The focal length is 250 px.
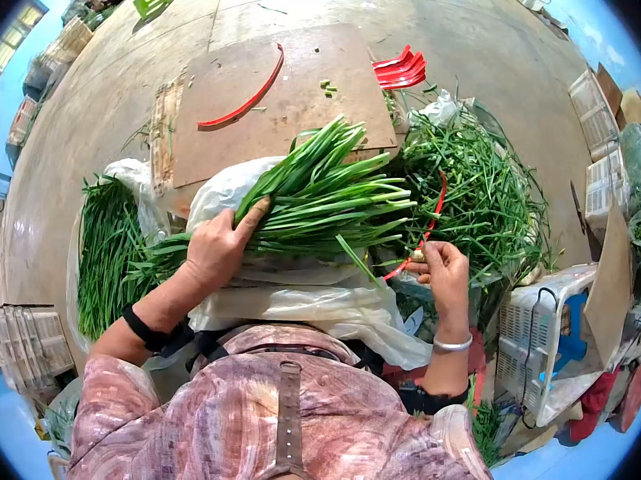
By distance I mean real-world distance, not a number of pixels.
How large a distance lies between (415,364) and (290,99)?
0.561 meters

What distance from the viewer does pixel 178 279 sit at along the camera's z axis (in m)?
0.283

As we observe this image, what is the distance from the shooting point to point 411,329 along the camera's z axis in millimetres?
752

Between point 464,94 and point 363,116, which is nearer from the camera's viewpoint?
point 363,116

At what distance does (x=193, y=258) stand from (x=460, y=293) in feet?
1.189

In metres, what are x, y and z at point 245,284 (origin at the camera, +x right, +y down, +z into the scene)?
(-0.119, 0.071, 0.375)

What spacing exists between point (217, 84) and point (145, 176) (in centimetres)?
30.1

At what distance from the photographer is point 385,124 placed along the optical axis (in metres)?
0.421

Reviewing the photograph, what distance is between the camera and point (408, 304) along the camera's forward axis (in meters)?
0.758

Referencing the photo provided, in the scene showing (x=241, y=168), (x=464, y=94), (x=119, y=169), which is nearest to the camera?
(x=241, y=168)

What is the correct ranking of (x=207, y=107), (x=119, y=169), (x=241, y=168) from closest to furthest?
1. (x=241, y=168)
2. (x=207, y=107)
3. (x=119, y=169)

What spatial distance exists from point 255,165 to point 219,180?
6.7 centimetres

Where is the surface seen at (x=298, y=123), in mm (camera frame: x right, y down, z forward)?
(-41, -223, 432)

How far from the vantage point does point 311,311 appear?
347 mm

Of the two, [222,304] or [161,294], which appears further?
[222,304]

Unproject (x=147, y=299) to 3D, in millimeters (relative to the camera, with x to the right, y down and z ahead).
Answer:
(-232, 80, 264)

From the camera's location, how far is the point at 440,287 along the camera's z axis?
300 mm

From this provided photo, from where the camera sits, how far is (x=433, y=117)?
593 mm

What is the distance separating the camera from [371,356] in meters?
0.378

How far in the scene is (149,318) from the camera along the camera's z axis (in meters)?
0.251

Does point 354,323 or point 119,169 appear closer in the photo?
point 354,323

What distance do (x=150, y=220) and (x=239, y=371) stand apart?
54.8 centimetres

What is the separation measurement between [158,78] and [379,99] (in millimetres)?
1297
